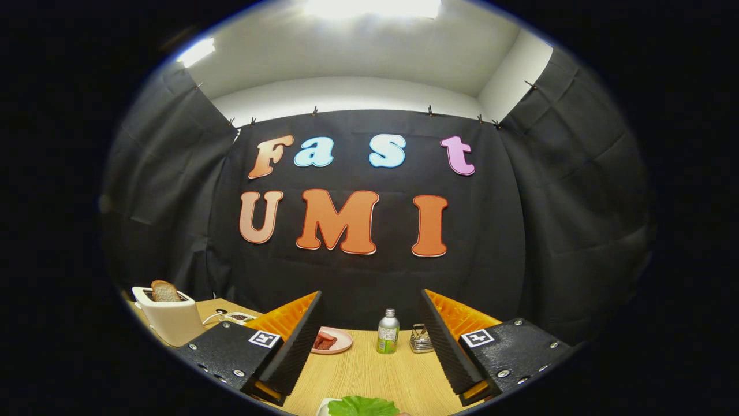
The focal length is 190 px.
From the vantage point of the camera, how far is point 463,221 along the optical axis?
0.82 meters

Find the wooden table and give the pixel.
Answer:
(369, 370)

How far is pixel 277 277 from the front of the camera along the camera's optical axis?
805 mm

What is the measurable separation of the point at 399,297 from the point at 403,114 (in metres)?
1.22

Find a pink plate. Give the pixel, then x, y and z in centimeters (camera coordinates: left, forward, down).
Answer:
(343, 342), at (10.1, 48.8, 48.2)

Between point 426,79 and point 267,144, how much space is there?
70.23 inches

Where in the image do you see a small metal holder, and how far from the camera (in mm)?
(421, 339), 434 mm

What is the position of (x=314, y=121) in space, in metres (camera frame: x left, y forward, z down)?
(0.411, 1.103, -0.743)

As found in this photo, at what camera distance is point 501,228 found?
2.437 feet

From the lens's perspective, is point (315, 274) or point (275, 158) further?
point (275, 158)

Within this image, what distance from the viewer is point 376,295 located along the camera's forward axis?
0.74 m

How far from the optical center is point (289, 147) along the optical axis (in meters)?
1.03

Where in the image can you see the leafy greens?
(362, 406)

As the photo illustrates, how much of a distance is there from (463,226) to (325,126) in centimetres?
105.7

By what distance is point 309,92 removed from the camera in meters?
1.37

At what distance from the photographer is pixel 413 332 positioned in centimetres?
48.5

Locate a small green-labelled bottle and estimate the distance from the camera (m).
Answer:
[388,331], 0.423 m

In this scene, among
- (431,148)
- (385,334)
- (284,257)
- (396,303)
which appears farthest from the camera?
(431,148)

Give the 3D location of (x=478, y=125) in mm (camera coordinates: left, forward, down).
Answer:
(-701, 992, -696)

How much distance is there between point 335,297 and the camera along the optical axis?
2.463 feet

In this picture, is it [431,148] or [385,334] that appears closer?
[385,334]

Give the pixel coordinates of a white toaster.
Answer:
(168,315)

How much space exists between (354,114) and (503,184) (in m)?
1.03
